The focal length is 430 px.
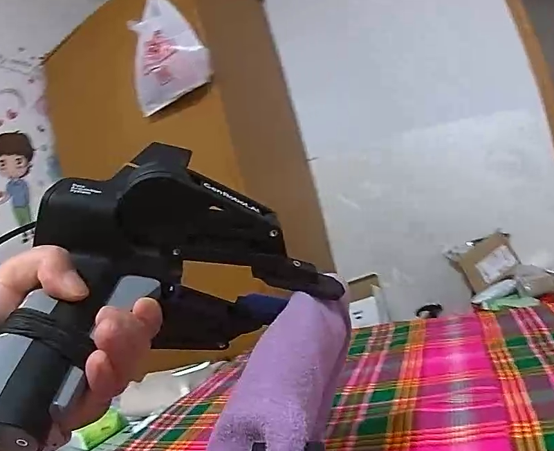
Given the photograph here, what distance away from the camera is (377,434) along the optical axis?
40.9 centimetres

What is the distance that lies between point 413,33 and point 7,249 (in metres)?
1.715

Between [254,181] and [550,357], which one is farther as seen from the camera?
[254,181]

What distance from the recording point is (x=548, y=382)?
0.403 meters

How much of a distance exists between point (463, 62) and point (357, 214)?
75.4cm

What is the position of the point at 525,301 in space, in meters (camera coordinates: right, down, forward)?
(0.770, 0.193, 1.144)

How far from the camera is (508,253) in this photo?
1286 millimetres

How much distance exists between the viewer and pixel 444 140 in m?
1.499

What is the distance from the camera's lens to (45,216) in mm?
190

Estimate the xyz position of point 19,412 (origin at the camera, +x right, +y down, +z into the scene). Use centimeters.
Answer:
(-9.5, 6.1, 12.3)

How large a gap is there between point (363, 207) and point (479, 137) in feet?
1.768

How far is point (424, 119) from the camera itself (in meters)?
1.525

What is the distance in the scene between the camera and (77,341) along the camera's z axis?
15.6 centimetres

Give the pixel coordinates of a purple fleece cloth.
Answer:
(286, 383)

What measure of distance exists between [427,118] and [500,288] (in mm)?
684

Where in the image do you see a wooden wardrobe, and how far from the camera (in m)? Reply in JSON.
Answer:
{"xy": [182, 134], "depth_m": 1.306}

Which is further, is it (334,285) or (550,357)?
(550,357)

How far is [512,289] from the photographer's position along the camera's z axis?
1226 millimetres

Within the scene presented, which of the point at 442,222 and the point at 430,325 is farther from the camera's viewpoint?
the point at 442,222
